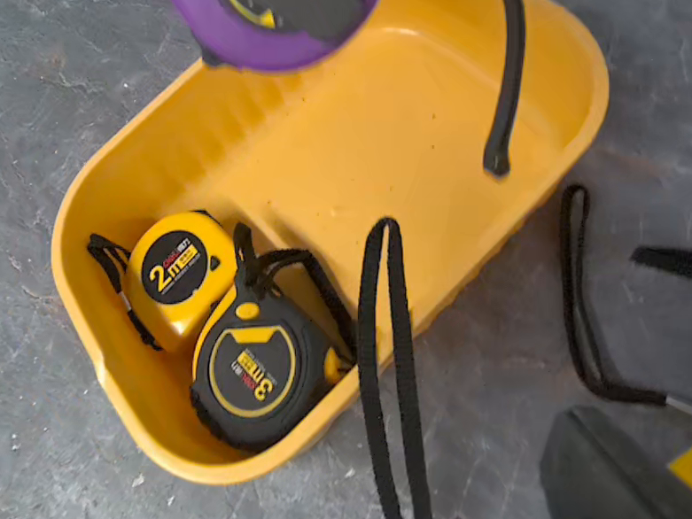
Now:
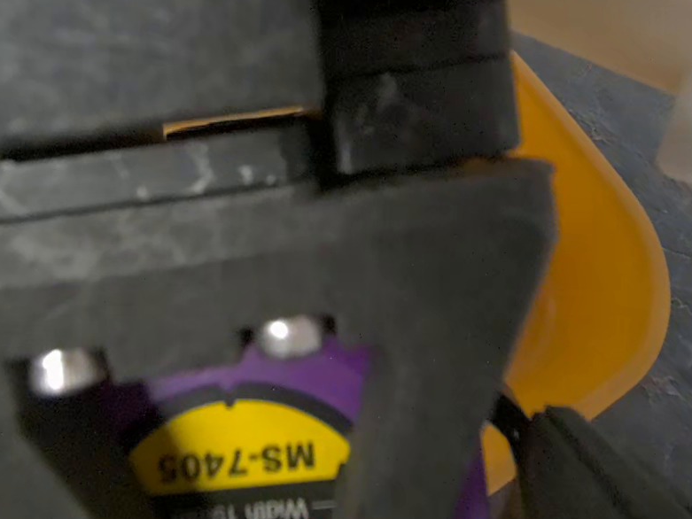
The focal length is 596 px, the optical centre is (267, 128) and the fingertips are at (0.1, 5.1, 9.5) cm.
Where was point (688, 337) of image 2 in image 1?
[687, 122]
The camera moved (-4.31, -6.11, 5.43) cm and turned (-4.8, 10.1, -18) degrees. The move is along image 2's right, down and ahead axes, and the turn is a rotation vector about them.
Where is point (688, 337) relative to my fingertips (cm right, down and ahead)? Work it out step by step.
Same point in image 1: (687, 122)
Lens distortion: small, but non-square pixels can throw off triangulation
Depth ≈ 27.0 cm
Right of the camera ≈ 19.1 cm
Down from the camera ≈ 8.9 cm
Offset = (right, down, depth) − fingertips = (19.1, 8.9, 27.0) − (0.1, 5.1, 9.5) = (19.0, 3.8, 17.5) cm
Between the fingers? no
